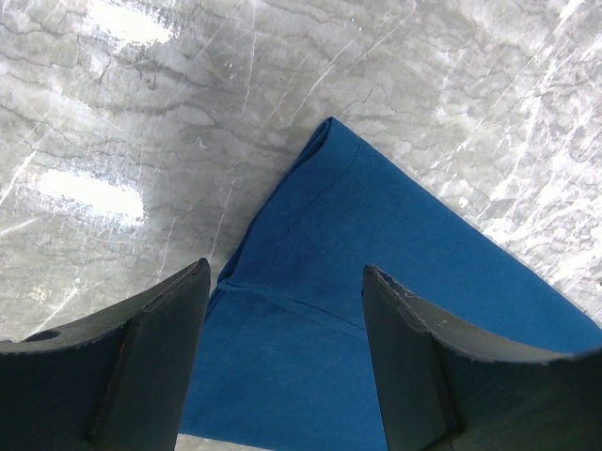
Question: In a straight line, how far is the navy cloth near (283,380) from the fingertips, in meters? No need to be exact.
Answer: 0.12

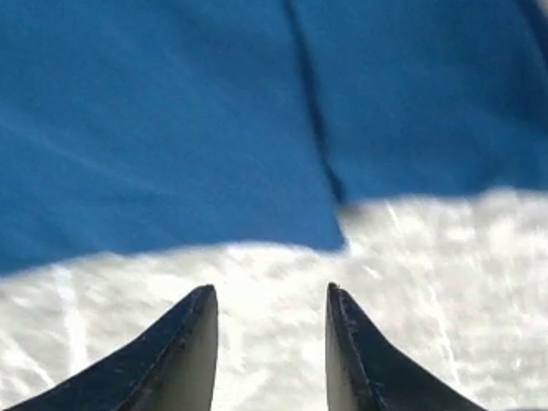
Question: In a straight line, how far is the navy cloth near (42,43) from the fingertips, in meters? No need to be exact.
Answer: 0.11

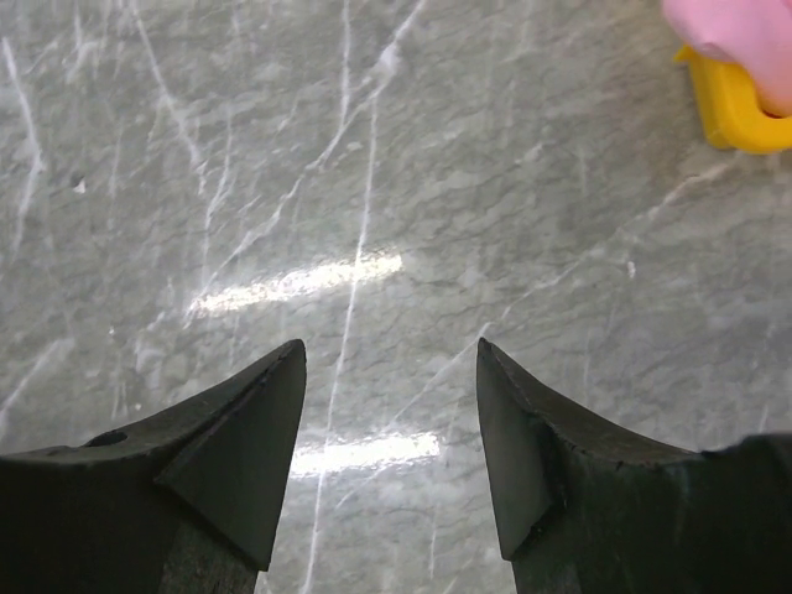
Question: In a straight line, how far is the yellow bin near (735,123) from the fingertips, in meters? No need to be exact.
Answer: 0.17

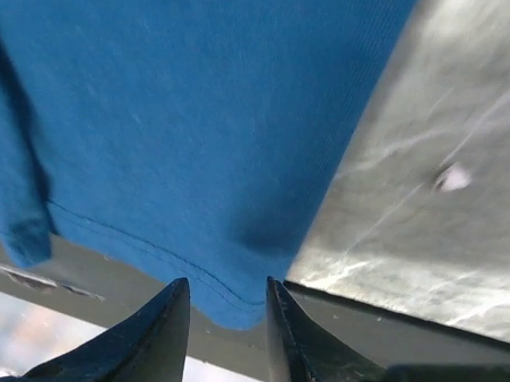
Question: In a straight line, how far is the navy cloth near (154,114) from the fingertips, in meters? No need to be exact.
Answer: 0.06

